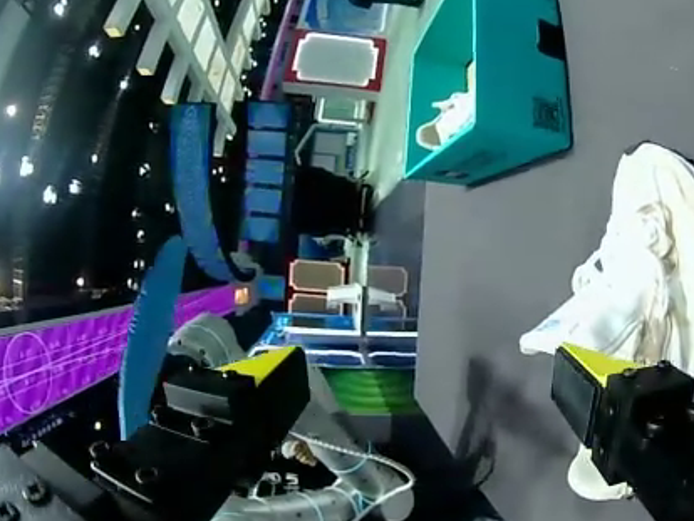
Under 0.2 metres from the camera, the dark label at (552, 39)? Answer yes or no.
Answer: no
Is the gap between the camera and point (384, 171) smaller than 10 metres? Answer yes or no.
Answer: yes
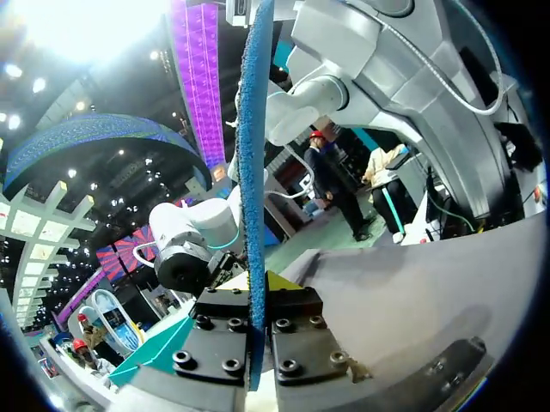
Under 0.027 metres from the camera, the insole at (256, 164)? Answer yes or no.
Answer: no
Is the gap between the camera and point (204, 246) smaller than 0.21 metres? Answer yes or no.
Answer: no
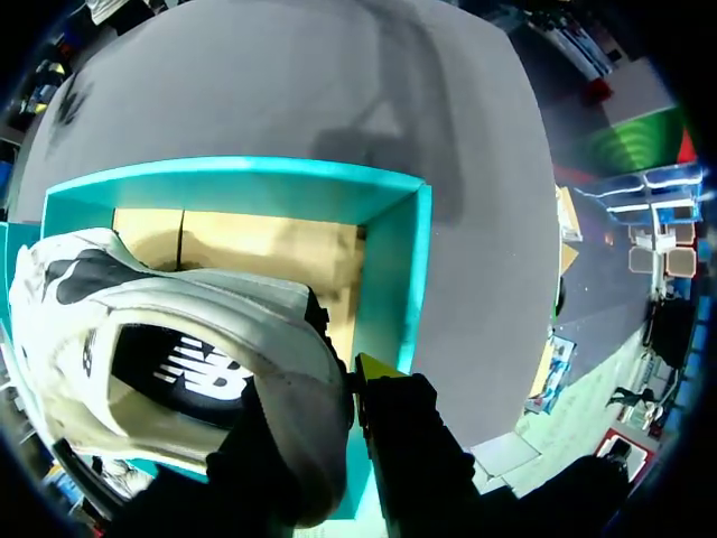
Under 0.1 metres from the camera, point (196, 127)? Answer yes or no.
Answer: no
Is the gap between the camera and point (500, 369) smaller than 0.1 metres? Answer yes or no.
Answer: no
